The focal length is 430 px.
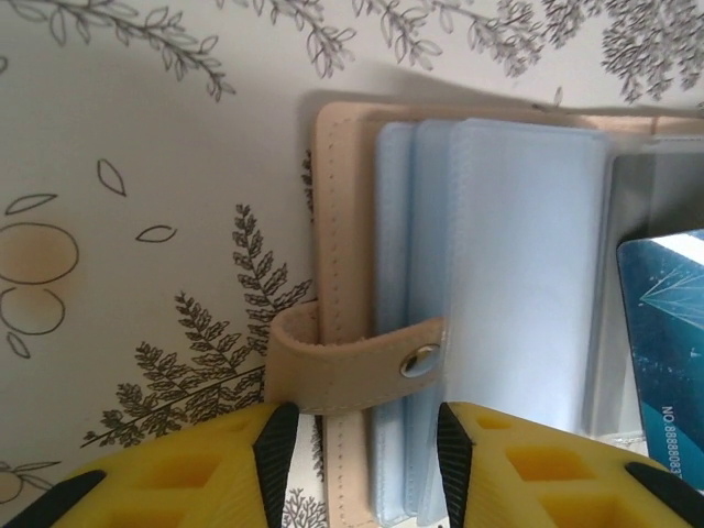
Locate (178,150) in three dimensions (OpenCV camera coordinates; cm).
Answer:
(-3.3, -2.1, 7.9)

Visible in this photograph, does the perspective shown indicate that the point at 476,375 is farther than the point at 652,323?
No

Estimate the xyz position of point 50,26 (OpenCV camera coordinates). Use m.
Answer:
(-0.049, -0.038, 0.068)

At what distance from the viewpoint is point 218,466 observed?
6.5 centimetres

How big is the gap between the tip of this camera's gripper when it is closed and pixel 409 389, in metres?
0.012

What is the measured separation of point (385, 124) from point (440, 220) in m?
0.025

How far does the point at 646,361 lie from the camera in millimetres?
124

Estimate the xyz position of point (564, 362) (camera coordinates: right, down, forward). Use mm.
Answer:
(55, 26, 112)

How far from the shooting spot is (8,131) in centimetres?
6.9

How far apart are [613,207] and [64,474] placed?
0.459ft

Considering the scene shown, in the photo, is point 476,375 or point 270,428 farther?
point 476,375

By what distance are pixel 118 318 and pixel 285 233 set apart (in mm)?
36

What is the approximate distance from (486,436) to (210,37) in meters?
0.086

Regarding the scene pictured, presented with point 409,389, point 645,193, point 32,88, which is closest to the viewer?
point 32,88

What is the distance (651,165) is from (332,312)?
3.71 inches

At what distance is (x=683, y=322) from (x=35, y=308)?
15.4cm

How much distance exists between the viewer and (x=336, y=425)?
0.103 m

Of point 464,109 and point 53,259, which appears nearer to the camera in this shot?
point 53,259

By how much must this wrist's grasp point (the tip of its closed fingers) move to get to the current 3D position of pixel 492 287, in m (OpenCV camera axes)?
(0.028, -0.029, 0.000)

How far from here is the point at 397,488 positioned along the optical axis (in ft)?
0.363

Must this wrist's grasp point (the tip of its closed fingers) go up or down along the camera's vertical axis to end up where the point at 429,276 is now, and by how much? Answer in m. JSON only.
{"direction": "up", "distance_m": 0.032}

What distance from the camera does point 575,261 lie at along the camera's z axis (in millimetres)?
107

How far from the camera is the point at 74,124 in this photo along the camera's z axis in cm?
7.2

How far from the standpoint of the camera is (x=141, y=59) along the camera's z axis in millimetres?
74

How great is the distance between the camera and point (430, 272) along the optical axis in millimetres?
90

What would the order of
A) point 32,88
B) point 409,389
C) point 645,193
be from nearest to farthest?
point 32,88 < point 409,389 < point 645,193

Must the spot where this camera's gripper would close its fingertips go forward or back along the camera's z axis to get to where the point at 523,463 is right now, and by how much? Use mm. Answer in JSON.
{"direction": "back", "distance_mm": 25}
